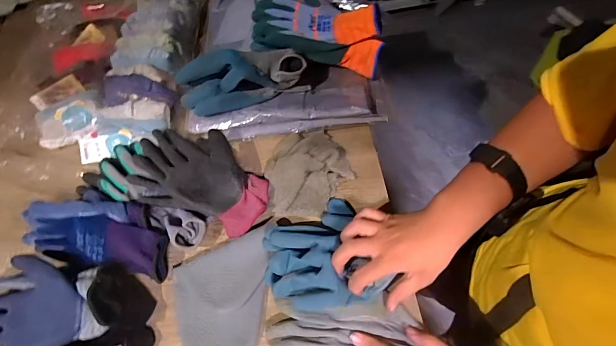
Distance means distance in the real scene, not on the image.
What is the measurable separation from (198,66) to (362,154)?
0.978ft

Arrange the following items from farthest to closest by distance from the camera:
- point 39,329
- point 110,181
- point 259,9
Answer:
point 259,9, point 110,181, point 39,329

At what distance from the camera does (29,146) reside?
2.071 feet

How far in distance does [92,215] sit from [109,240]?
4.2cm

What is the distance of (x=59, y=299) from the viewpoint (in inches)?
17.07

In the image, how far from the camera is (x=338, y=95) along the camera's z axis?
0.594 meters

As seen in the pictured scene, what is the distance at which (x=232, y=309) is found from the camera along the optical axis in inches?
17.74

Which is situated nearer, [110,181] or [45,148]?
[110,181]

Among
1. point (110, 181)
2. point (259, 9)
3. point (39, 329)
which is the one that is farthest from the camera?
point (259, 9)

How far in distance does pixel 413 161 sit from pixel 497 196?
4.096ft

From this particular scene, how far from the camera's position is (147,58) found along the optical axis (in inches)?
26.33

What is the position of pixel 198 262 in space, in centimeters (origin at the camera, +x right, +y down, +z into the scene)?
(-15.0, 12.3, 48.5)

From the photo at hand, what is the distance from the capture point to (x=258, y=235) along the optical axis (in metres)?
0.489

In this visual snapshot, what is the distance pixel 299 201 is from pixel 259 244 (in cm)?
8.9

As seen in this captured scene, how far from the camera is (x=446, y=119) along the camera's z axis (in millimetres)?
1795

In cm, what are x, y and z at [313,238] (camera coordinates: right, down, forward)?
(0.7, 8.2, 44.1)

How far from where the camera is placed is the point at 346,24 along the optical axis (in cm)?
60.3

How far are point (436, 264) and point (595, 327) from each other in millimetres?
144

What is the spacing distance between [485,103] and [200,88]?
171.4 cm

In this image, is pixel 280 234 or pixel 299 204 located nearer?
pixel 280 234

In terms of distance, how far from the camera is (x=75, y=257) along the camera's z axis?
500 millimetres

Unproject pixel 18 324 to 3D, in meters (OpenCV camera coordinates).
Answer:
(-0.350, 0.183, 0.428)

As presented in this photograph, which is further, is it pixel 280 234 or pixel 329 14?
pixel 329 14
